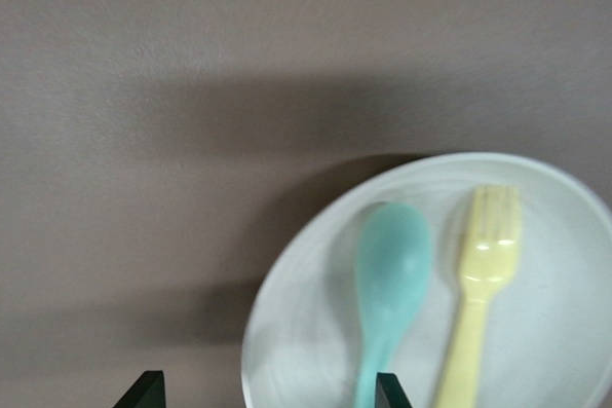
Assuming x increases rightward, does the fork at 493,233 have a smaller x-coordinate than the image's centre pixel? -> no
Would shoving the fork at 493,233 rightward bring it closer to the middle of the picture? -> no
